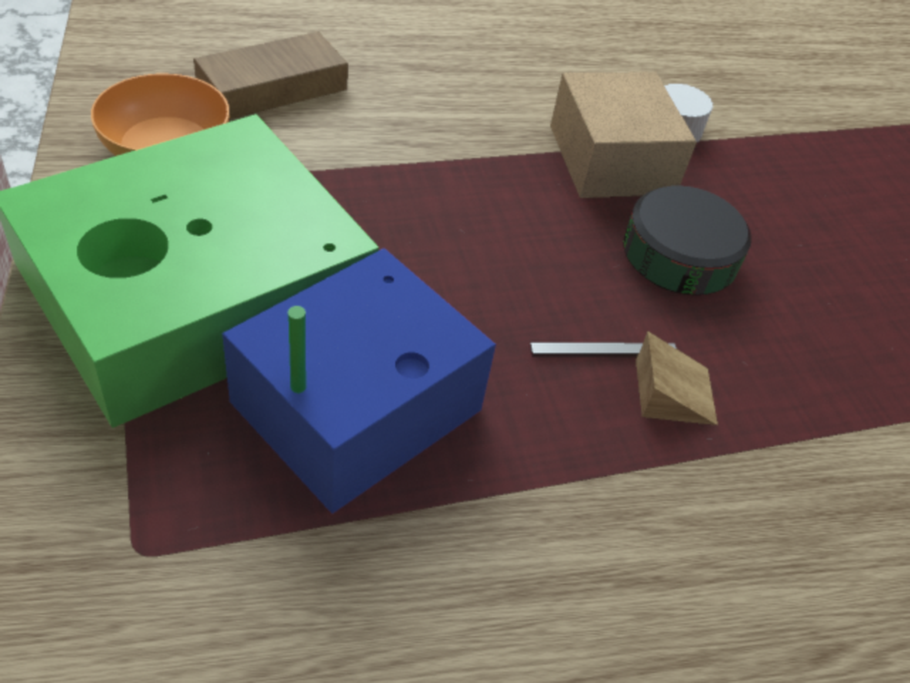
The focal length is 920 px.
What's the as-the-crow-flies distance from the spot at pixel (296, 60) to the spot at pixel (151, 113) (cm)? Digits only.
12.3
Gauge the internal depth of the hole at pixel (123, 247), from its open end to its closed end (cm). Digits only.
3.2
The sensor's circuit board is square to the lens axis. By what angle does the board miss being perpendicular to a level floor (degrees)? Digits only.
48
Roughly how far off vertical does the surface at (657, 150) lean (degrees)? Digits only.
1
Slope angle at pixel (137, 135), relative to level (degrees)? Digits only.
0
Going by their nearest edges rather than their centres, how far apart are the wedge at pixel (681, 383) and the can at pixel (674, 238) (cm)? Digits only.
6.3
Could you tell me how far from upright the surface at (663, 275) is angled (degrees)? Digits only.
0
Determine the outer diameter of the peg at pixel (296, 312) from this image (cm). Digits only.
0.8
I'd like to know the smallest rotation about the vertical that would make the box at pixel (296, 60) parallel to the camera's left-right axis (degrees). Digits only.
33
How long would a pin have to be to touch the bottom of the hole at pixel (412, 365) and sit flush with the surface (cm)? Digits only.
0.6
